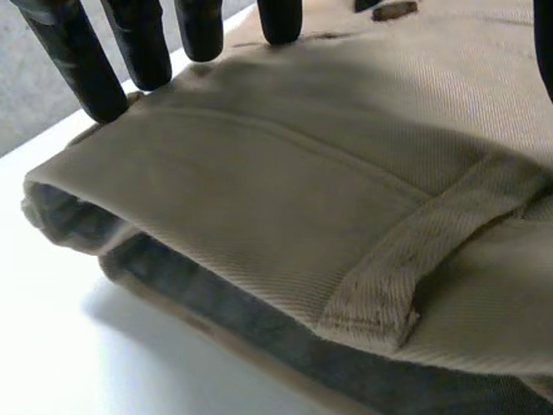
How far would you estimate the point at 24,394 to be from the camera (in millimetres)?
154

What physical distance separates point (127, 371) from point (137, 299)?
0.115 feet

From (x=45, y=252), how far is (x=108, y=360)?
11.6cm

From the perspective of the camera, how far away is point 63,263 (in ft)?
0.74

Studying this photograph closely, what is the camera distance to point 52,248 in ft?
0.81

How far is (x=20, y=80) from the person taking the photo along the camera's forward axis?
1.838 feet

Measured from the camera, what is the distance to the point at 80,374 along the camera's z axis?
152 mm

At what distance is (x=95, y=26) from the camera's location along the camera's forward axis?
604mm

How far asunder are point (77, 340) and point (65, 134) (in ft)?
1.23

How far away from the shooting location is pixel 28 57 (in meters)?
0.56

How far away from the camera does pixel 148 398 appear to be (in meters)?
0.13

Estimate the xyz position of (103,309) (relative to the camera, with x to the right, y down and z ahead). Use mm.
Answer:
(-63, 37, 179)

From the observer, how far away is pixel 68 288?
203mm

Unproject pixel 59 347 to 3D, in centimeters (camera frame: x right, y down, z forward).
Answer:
(-7.5, 4.8, 16.9)

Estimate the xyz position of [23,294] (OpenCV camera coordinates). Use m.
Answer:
(-0.111, 0.038, 0.216)
